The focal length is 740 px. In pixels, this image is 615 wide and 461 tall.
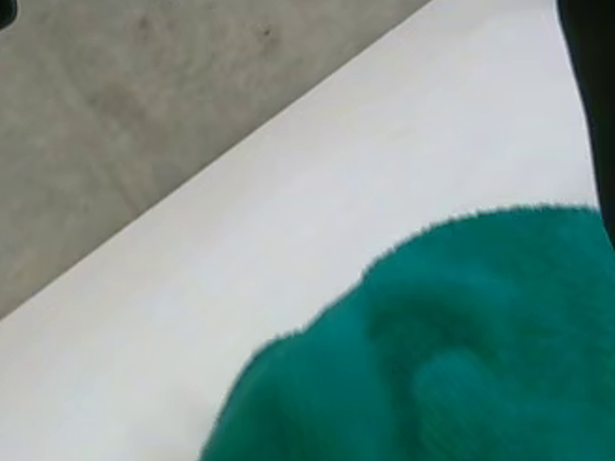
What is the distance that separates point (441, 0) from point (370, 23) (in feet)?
0.281

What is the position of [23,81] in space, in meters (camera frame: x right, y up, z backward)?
(-0.257, 0.135, -0.648)

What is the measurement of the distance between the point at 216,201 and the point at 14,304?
21.1 cm

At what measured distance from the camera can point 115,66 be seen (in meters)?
0.689

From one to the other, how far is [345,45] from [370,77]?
11.4cm

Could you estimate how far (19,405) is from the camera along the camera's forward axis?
1.623 ft

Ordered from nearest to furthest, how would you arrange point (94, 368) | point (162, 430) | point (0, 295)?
point (162, 430), point (94, 368), point (0, 295)

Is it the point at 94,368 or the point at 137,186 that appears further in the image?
the point at 137,186

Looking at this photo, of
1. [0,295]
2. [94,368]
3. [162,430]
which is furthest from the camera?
[0,295]

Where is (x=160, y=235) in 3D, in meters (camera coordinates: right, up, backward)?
(-0.130, -0.004, -0.645)

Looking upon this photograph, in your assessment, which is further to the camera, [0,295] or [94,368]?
[0,295]

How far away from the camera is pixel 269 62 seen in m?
0.776

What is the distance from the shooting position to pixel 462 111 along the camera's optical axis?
557 mm

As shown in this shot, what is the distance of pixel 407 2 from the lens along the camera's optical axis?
0.866 m

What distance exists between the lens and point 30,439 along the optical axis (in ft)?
1.470

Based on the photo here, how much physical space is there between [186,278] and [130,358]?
3.32 inches

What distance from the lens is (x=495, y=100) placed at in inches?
21.55

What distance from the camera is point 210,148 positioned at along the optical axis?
0.754 m

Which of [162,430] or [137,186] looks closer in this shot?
[162,430]

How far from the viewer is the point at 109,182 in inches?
27.70

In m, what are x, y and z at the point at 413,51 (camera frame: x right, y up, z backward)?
(0.104, 0.178, -0.726)

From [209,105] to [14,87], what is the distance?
0.193 metres

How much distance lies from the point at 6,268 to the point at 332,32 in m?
0.426
